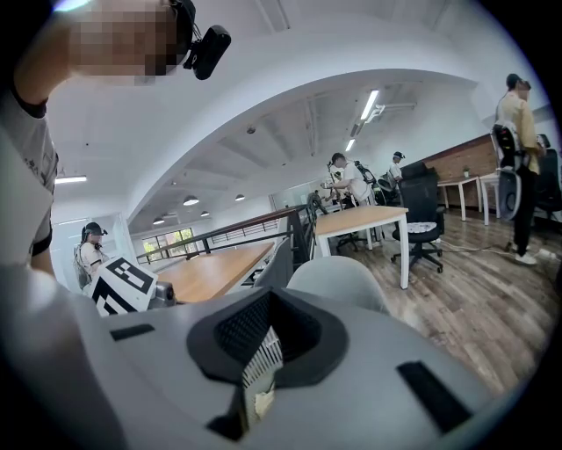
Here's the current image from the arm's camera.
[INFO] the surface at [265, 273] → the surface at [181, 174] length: 4.6 m
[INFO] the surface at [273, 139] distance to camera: 3.7 m
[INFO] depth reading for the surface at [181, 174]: 3.5 m
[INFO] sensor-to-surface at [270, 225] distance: 6.4 m
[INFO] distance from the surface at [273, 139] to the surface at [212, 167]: 2.4 m
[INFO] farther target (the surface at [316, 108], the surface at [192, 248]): the surface at [192, 248]
